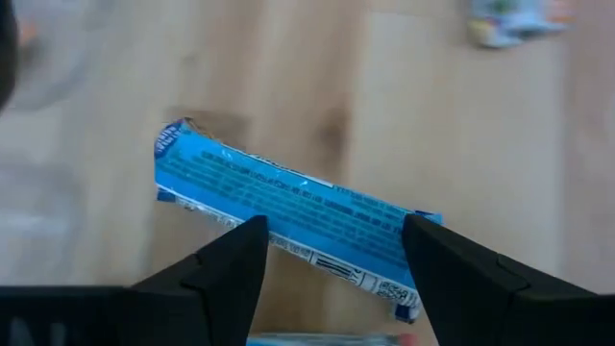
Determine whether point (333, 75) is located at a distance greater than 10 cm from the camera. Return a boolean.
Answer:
True
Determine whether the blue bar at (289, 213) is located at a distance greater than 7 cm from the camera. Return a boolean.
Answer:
True
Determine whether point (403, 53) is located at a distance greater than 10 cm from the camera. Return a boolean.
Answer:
True
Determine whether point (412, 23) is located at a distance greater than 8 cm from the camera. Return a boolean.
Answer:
True
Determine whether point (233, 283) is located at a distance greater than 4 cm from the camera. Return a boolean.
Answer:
True
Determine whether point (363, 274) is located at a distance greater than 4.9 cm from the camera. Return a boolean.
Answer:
True
